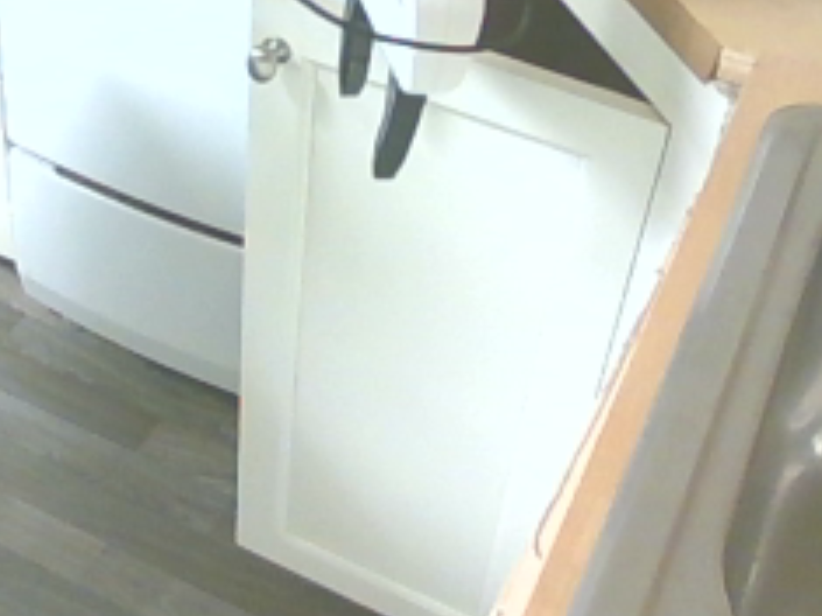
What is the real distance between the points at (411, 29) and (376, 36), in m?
0.163
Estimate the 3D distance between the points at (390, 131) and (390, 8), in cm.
9.0
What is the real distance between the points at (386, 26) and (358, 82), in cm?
13.1
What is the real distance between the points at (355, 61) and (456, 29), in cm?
17.8
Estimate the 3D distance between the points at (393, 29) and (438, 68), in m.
0.047
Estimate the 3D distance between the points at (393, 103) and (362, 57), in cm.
10.2
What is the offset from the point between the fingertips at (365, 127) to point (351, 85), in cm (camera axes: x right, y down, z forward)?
-0.9, -3.1, 2.6
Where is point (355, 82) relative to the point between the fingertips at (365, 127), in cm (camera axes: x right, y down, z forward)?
-0.6, -3.4, 2.4
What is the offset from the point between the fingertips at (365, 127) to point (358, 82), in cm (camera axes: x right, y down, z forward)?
-0.3, -3.4, 2.5
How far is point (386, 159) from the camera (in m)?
0.945
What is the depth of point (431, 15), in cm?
82.2
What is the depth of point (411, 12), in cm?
82.3
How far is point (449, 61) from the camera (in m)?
0.840
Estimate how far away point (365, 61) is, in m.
1.002
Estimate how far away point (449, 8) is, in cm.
82.3
